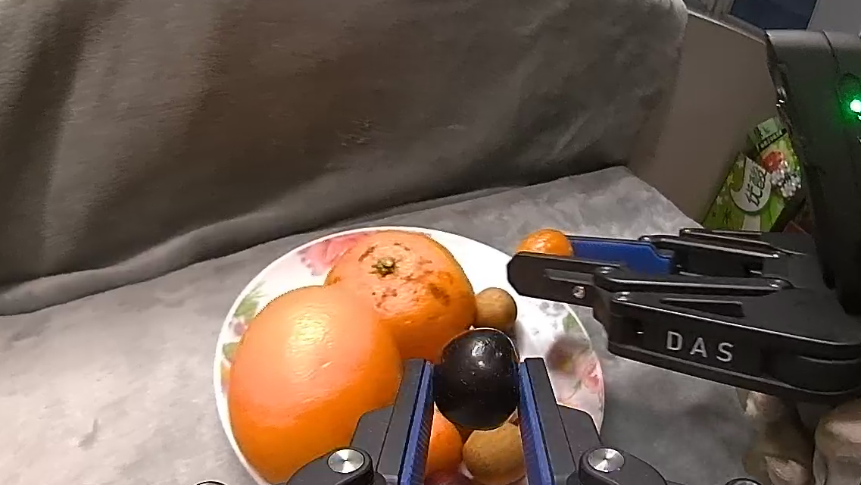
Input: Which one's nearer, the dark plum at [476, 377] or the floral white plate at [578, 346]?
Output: dark plum
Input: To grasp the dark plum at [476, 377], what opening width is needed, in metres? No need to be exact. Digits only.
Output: 0.02
